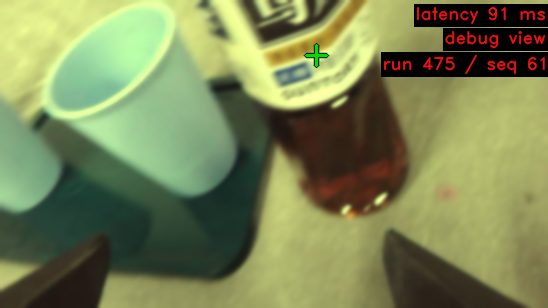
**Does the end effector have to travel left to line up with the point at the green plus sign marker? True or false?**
False.

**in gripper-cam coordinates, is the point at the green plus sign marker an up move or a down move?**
Head up to aim at the point at the green plus sign marker.

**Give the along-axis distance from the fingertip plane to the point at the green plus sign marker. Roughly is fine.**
I'd say 53 millimetres.

